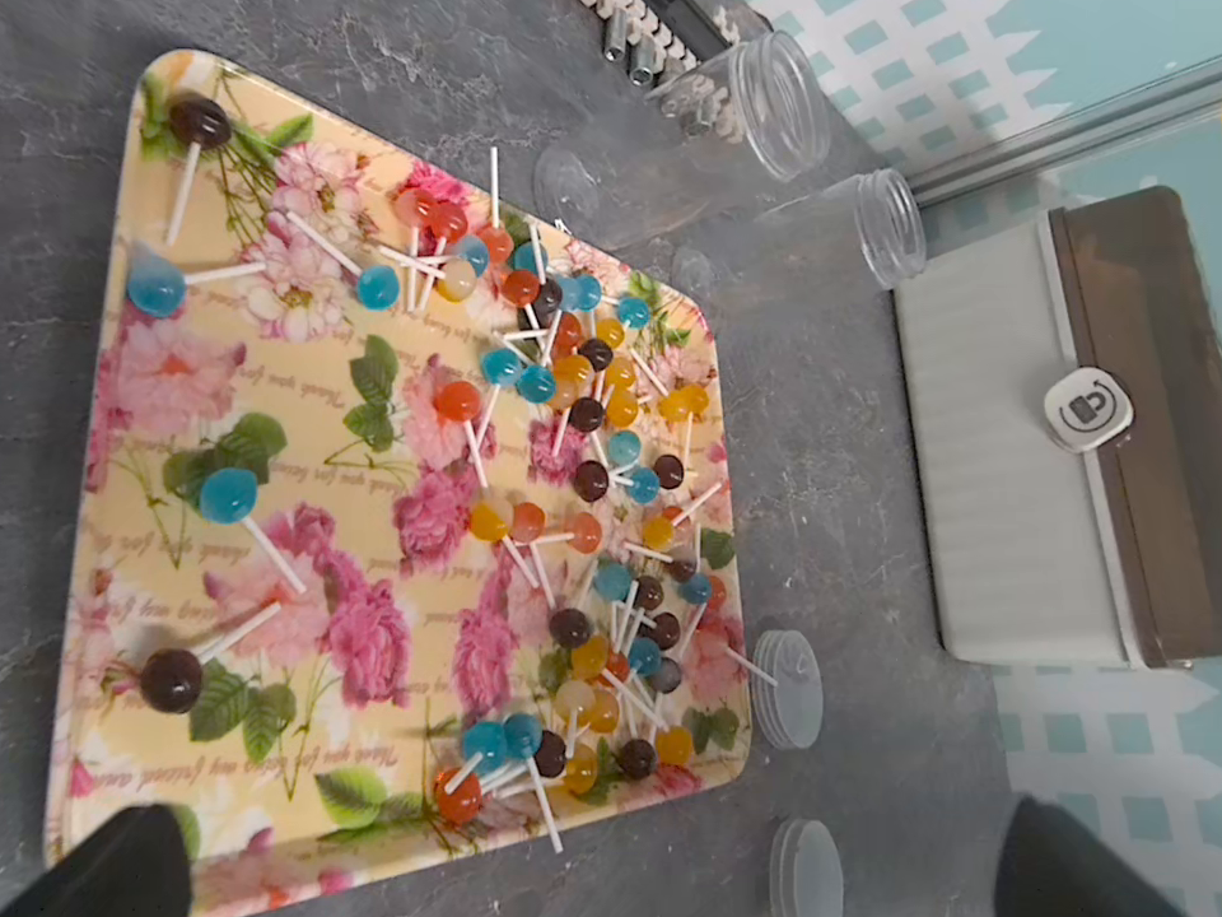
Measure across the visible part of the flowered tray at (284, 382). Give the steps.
True span ≈ 21.2 cm
Edges: (287, 903), (376, 136)
Span in the image = √((376 − 287)² + (903 − 136)²) = 772 px
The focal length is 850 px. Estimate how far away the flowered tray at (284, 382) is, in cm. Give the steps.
Depth = focal length × true span ÷ span in the image = 850 × 21.2 ÷ 772 = 23.3 cm
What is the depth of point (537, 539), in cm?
31.7
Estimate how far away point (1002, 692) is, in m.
0.776
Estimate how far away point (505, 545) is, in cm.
30.2
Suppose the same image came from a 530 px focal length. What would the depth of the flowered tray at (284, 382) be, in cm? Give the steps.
Depth = focal length × true span ÷ span in the image = 530 × 21.2 ÷ 772 = 14.6 cm
